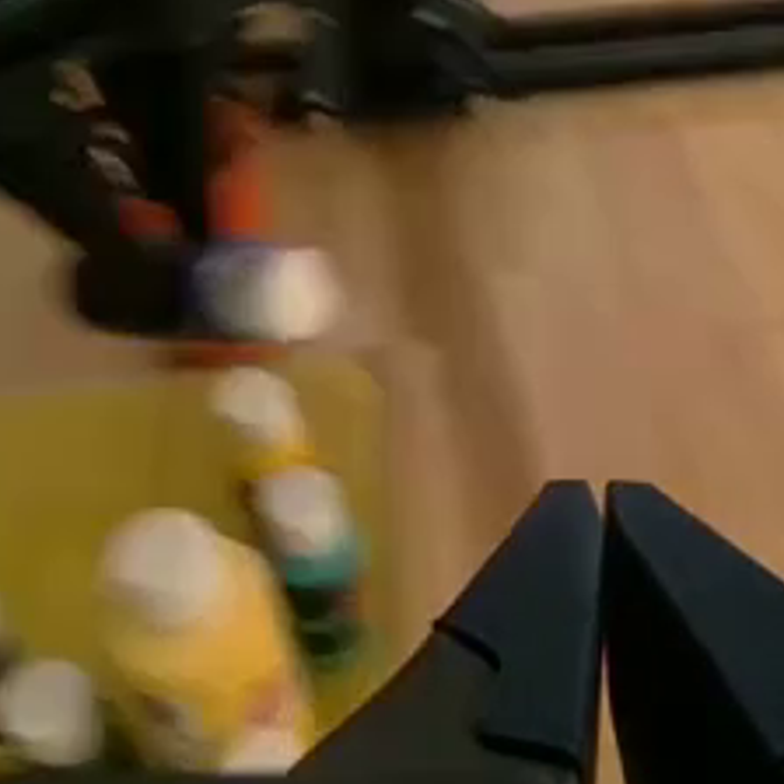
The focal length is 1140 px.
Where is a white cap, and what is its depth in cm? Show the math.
Location: (159, 582)
Edge pixels: (99, 568), (225, 568)
Span in the image = 225 - 99 = 126 px
Physical span ≈ 3.5 cm
Distance from the camera = focal length × physical span / span in the image = 1140 × 3.5 / 126 = 31.7 cm
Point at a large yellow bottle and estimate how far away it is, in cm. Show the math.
Location: (208, 691)
Edge pixels: (107, 648), (288, 636)
Span in the image = √((288 - 107)² + (648 - 636)²) = 181 px
Physical span ≈ 5.3 cm
Distance from the camera = focal length × physical span / span in the image = 1140 × 5.3 / 181 = 33.4 cm
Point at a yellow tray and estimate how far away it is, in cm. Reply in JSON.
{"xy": [68, 460], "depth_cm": 55.2}
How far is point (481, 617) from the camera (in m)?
0.075
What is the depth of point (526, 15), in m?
0.830
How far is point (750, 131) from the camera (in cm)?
73.7
